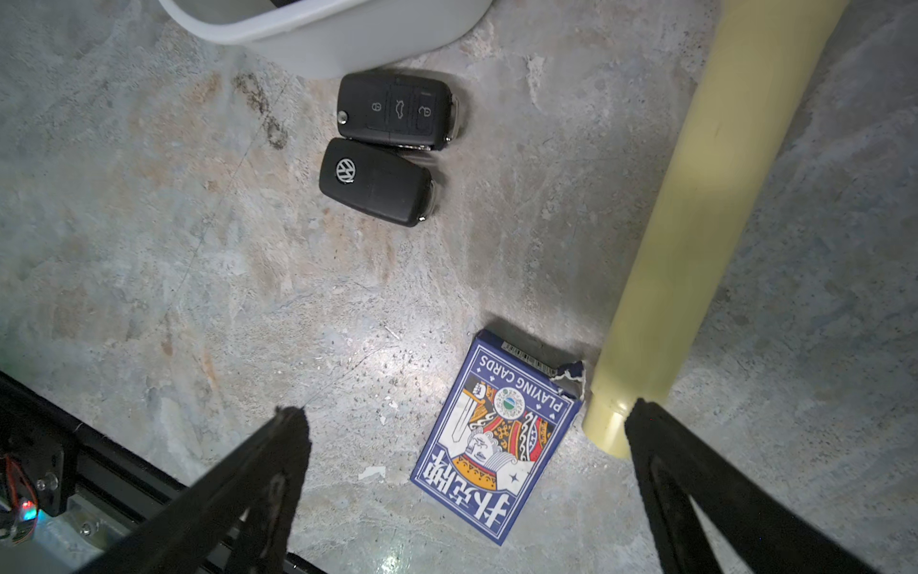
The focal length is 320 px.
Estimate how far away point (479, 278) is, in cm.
18.6
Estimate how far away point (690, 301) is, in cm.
14.2
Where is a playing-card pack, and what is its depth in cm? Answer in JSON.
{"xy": [496, 436], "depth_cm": 16.7}
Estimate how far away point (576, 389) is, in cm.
16.2
